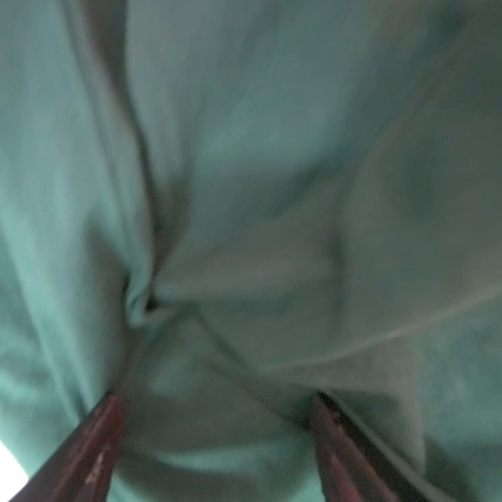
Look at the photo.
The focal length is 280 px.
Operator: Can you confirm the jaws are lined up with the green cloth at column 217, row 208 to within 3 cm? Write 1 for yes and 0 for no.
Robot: 0
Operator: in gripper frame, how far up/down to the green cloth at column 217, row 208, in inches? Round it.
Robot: up 2 in
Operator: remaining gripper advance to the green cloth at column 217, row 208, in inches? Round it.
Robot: 1 in
